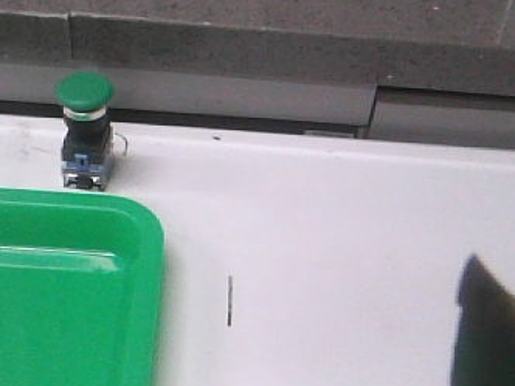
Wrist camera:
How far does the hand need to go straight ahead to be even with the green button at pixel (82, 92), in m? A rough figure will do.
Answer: 0.38 metres
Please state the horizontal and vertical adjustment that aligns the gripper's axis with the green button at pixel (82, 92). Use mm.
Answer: 78 millimetres left and 73 millimetres down
